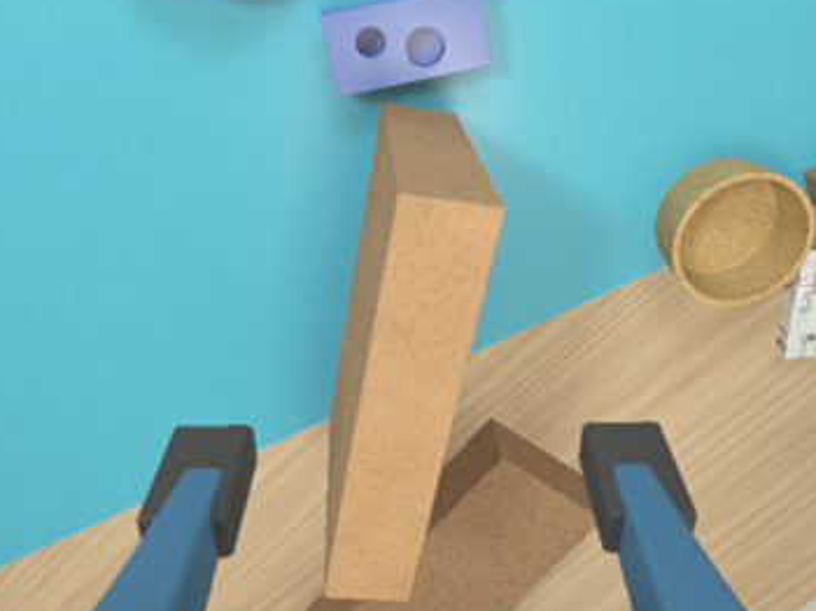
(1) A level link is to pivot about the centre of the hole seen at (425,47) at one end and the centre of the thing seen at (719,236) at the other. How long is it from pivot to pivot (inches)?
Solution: 8
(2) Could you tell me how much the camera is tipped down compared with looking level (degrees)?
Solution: 61
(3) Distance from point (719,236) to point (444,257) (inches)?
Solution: 9
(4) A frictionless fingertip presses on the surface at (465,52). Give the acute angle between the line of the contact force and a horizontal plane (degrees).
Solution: 90
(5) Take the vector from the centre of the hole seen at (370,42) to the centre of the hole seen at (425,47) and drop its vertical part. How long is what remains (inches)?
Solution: 1
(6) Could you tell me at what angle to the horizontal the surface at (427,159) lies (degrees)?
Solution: 90
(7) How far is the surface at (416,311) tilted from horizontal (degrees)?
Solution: 0
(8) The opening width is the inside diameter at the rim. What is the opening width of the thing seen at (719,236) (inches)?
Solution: 3
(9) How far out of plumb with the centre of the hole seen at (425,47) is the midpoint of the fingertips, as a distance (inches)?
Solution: 1
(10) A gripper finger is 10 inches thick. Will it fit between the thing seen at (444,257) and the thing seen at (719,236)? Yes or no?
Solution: no
